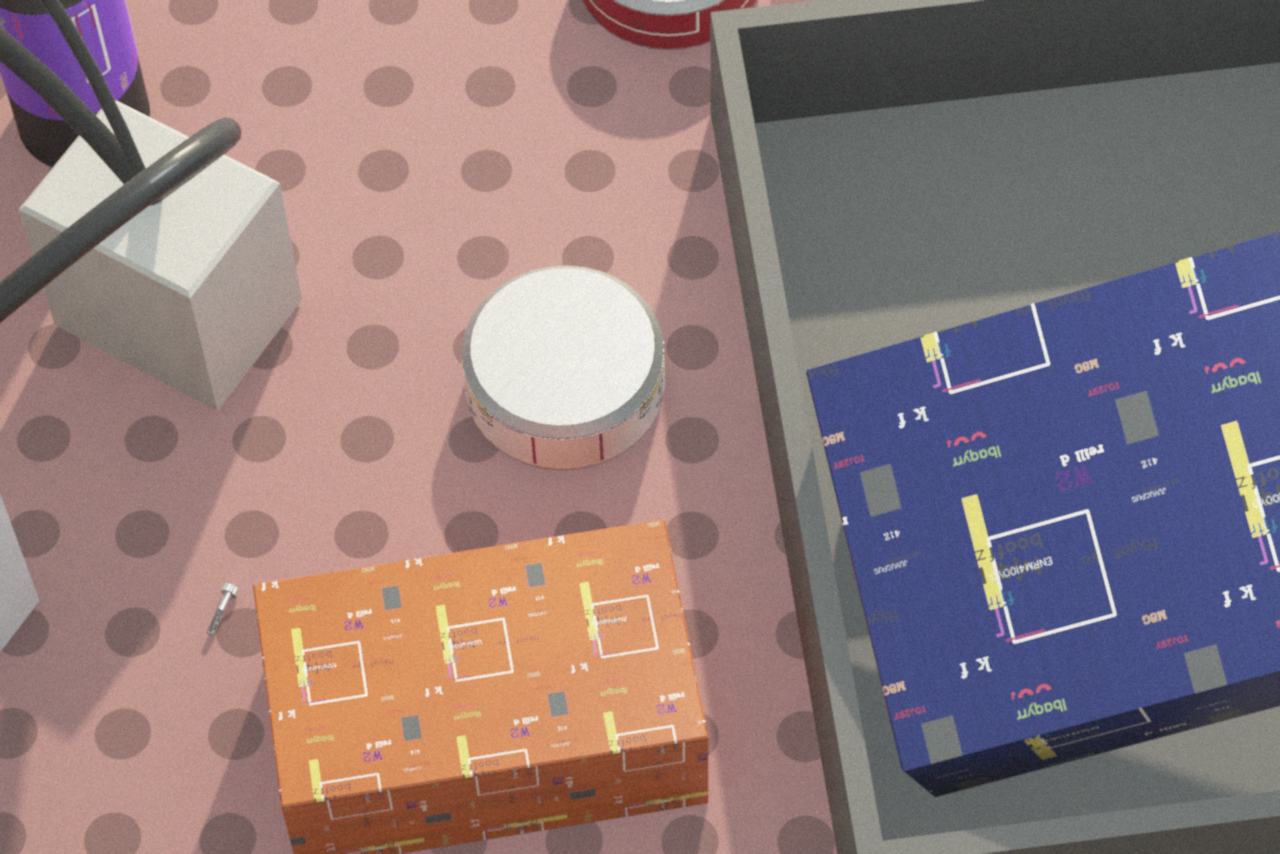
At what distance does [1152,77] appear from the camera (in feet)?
5.040

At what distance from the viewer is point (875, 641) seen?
1.297 m

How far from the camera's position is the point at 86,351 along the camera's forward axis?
1476 mm

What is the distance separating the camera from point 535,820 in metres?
1.349

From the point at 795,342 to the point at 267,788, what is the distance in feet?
0.981

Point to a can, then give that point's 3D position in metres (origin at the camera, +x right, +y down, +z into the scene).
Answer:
(563, 367), at (-0.032, -0.025, 1.427)

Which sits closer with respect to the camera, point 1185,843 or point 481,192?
point 1185,843

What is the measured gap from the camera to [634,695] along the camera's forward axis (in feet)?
4.328

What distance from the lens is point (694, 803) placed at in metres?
1.362

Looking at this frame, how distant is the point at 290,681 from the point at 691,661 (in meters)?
0.156

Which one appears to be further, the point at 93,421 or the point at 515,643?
the point at 93,421

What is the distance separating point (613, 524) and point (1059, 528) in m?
0.220

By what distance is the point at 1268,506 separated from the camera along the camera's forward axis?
4.169 feet

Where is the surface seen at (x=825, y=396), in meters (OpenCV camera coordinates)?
(0.072, -0.012, 1.328)

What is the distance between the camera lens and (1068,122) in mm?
1525

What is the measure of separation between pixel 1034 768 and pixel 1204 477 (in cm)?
13.7

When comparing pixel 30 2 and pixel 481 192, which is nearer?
pixel 30 2

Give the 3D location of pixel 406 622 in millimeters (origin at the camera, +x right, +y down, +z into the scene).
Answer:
(-91, 76, 1337)
